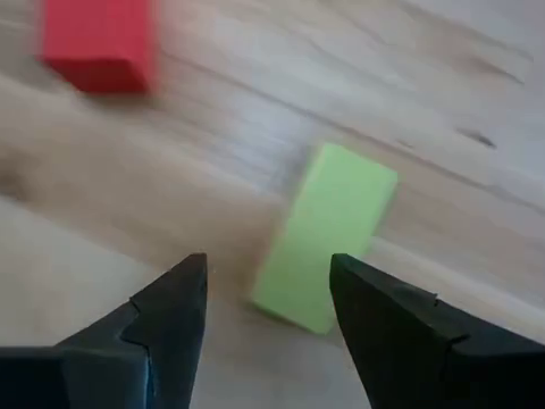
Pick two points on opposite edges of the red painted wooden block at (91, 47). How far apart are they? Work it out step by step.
Physical size ≈ 4.1 cm
Edges: (41, 47), (156, 47)
Size in pixels = 156 − 41 = 115 px
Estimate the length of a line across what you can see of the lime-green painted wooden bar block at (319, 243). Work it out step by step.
Physical size ≈ 6.3 cm
Edges: (285, 319), (359, 156)
Size in pixels = √((359 − 285)² + (319 − 156)²) = 179 px
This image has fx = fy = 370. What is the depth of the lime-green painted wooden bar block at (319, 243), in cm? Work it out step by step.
Depth = focal length × physical size ÷ size in pixels = 370 × 6.3 ÷ 179 = 13.0 cm
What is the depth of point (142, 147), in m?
0.14
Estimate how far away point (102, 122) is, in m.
0.14
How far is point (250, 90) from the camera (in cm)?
13.8
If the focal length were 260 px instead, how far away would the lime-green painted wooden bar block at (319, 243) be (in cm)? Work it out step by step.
Depth = focal length × physical size ÷ size in pixels = 260 × 6.3 ÷ 179 = 9.2 cm
